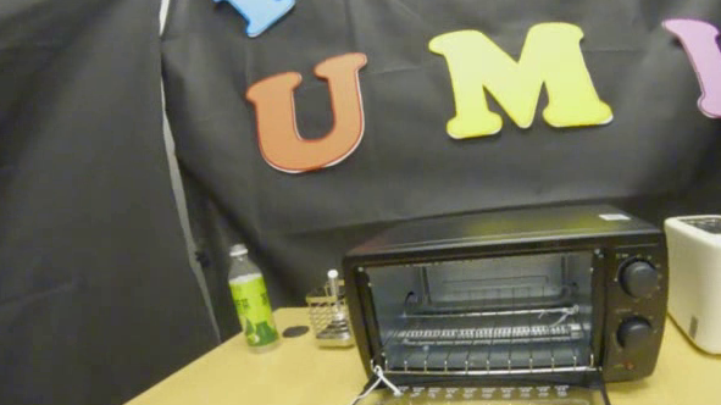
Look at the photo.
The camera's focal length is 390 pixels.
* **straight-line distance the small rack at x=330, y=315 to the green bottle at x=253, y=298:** 13.4cm
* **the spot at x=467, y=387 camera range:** 38.5cm
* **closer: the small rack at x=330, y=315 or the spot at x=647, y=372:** The spot at x=647, y=372
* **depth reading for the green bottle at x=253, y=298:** 60.5cm
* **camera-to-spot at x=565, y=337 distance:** 39.9cm
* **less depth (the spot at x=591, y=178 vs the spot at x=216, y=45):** The spot at x=591, y=178
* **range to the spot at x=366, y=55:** 88.8cm
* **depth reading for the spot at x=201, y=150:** 98.9cm
